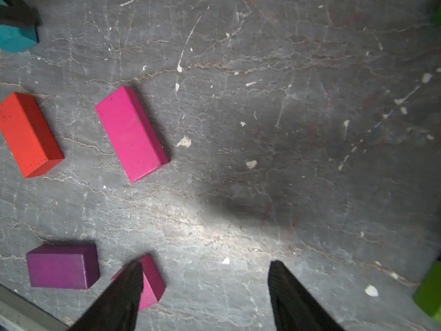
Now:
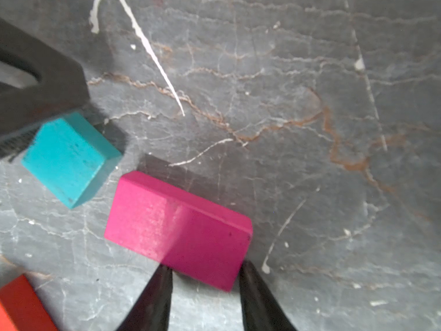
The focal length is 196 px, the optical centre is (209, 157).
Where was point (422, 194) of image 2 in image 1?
[272, 1]
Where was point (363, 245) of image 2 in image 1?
[239, 42]
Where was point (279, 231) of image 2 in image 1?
[187, 40]
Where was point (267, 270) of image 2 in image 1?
[181, 69]
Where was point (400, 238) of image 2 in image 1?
[261, 34]
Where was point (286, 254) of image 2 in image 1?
[192, 56]
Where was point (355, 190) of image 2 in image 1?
[231, 4]
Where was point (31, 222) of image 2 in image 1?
[39, 58]
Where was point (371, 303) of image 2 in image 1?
[247, 83]
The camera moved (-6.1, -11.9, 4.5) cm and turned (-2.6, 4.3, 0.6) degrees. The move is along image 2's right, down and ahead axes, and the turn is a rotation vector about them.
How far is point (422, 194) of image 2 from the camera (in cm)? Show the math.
Same point in image 1: (272, 1)
Lens distortion: small, but non-square pixels can throw off triangulation
Estimated depth ≈ 8.4 cm
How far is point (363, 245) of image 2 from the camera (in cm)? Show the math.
Same point in image 1: (239, 42)
Lens distortion: small, but non-square pixels can throw off triangulation
Estimated depth ≈ 9.0 cm
